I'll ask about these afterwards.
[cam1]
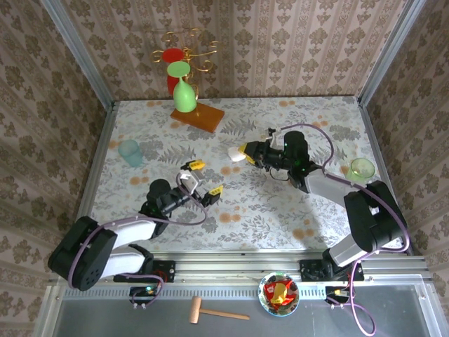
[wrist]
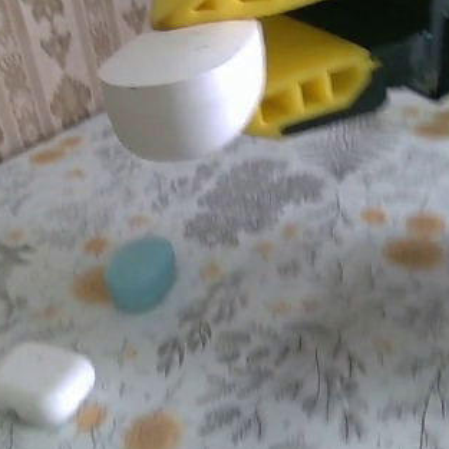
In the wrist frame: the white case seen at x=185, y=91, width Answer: Around 4 cm, I'd say.
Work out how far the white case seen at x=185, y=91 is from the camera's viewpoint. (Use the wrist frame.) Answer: It's 14 cm away.
